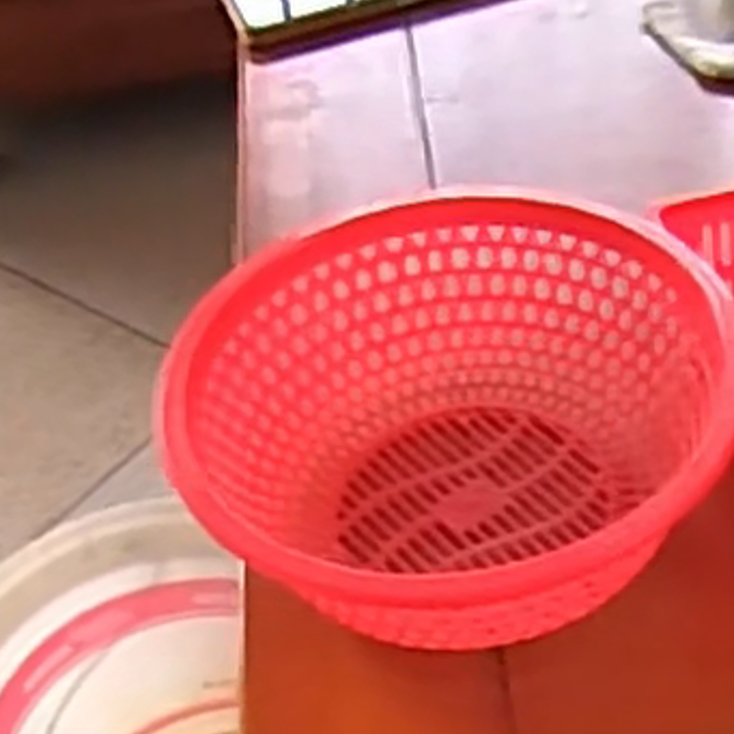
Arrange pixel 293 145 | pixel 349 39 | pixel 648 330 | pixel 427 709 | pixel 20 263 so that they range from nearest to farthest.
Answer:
1. pixel 427 709
2. pixel 648 330
3. pixel 293 145
4. pixel 349 39
5. pixel 20 263

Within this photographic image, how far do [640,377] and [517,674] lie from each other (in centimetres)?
11.8

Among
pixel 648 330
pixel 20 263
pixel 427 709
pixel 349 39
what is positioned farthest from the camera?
pixel 20 263

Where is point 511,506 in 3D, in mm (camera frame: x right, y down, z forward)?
(50, 48, 502)

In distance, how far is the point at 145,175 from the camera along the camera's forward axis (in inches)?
70.25

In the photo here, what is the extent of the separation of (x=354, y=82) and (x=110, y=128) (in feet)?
3.864

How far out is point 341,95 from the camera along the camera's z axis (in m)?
0.723

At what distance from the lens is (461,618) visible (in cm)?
41.9

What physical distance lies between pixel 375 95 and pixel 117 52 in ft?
3.471

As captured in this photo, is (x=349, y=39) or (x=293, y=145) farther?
(x=349, y=39)

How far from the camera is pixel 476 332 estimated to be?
541 millimetres

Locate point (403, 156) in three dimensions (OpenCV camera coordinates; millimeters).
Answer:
(18, -96, 680)

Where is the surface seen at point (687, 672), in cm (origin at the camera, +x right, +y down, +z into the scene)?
(10.1, 9.6, 44.8)

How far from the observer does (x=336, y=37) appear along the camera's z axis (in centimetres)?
76.5

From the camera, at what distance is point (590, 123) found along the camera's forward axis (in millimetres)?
684

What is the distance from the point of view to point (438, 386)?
546 mm

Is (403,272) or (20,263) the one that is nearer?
(403,272)

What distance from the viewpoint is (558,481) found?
0.507 m

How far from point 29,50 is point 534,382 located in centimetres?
127.9

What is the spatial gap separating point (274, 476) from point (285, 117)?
0.255m

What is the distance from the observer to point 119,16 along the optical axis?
169.0 cm

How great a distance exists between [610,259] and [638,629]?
0.130 metres
